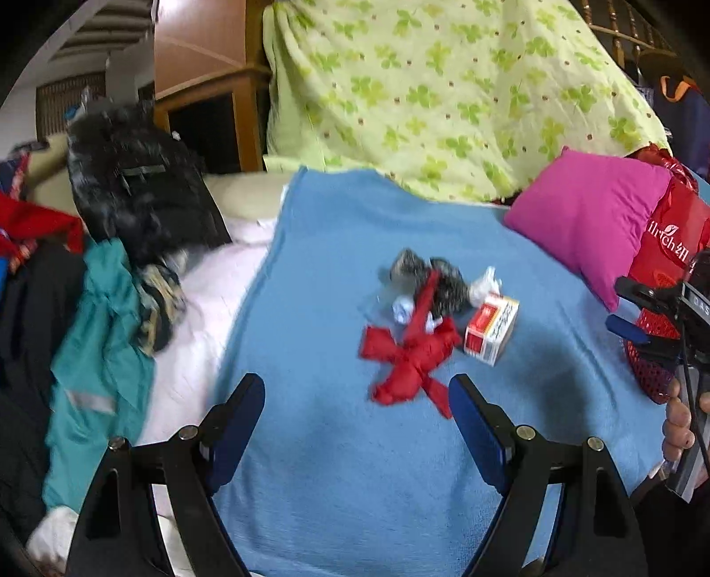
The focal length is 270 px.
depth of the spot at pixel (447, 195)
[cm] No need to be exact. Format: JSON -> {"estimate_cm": 80}
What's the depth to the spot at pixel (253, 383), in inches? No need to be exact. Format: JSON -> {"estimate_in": 4}
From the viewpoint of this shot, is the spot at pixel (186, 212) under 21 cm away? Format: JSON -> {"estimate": false}
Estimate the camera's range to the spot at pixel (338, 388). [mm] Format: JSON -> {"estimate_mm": 289}
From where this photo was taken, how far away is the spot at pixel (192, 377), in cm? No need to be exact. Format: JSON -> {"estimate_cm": 30}
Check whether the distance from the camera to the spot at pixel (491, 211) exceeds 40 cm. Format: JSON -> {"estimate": true}
